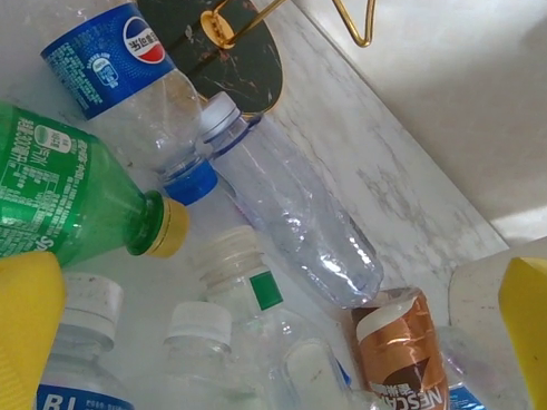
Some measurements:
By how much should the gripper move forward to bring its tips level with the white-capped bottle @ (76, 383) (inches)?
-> 0.6 inches
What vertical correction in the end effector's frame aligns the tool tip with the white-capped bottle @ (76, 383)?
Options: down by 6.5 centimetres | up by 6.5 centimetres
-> down by 6.5 centimetres
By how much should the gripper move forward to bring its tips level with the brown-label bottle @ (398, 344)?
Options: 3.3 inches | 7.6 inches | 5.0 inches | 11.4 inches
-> 5.0 inches
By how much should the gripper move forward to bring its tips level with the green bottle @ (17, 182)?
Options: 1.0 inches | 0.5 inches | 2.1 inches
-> 2.1 inches
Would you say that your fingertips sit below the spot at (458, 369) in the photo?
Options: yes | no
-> no
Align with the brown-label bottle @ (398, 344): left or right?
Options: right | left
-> right
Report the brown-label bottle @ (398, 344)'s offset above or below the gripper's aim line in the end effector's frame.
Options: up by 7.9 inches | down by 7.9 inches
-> down by 7.9 inches
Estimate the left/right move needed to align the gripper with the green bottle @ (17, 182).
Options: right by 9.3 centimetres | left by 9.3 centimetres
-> left by 9.3 centimetres
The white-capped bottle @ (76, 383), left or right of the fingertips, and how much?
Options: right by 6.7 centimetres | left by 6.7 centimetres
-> left by 6.7 centimetres
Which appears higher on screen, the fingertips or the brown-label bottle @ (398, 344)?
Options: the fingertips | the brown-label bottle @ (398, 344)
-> the fingertips
